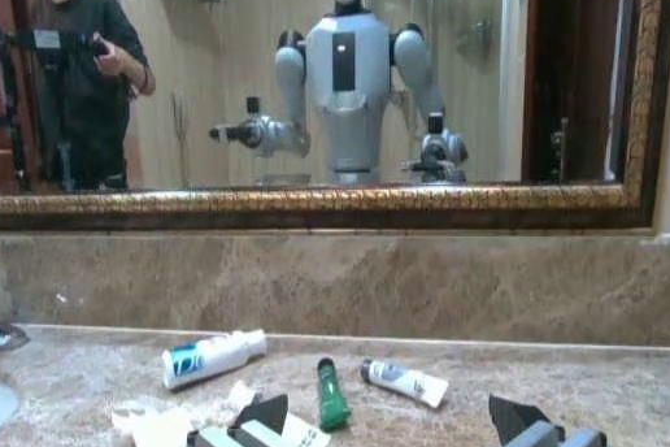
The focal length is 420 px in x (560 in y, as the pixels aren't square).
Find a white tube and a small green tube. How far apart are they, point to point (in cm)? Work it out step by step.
White tube: at (429, 389), depth ≈ 49.9 cm
Small green tube: at (335, 411), depth ≈ 47.4 cm
Offset in the image plane ≈ 10.9 cm
Depth offset = 49.9 − 47.4 = 2.5 cm
Total distance = √(offset in the image plane² + depth offset²) = √(10.9² + 2.5²) = 11.2 cm
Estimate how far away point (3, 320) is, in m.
0.759
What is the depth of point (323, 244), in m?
0.639
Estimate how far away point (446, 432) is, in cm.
46.2
